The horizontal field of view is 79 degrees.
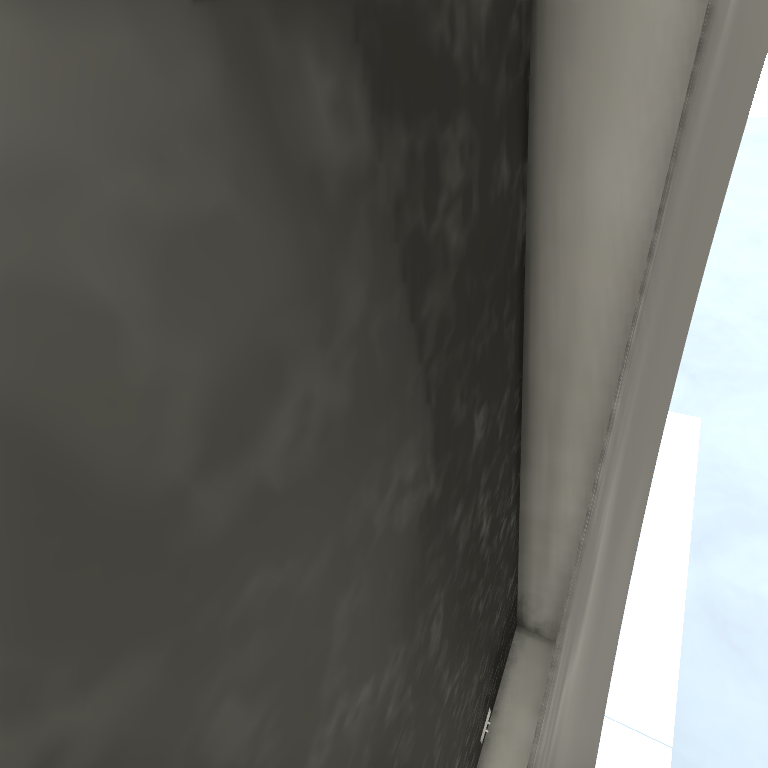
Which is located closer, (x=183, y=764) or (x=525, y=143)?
(x=183, y=764)

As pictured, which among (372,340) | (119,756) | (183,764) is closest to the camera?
(119,756)

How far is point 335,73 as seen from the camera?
7.04 inches

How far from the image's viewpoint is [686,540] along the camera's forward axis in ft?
5.335

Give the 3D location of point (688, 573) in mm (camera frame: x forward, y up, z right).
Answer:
(1556, -630, 1012)

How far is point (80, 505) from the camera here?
124mm

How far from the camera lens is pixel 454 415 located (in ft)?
1.345

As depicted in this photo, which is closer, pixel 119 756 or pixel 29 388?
pixel 29 388

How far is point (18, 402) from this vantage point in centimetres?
10.6

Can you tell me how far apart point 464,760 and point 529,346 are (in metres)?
0.933

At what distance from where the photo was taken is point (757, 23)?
0.057ft

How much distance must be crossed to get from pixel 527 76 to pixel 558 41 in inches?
1.23

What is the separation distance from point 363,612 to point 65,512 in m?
0.241

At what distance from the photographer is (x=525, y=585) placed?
4.002ft

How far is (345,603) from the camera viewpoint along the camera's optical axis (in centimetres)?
28.8

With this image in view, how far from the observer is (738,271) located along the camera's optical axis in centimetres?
247.6

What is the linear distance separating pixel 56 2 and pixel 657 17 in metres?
0.403

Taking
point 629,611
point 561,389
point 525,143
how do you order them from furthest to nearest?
1. point 629,611
2. point 561,389
3. point 525,143

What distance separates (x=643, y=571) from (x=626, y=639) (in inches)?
9.34

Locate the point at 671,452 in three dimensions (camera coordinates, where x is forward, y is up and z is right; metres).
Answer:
(1.858, -0.272, 1.141)

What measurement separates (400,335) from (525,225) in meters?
0.294

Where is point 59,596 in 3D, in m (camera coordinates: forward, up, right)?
(0.124, -0.056, -0.086)

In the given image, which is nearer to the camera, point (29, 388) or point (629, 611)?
point (29, 388)
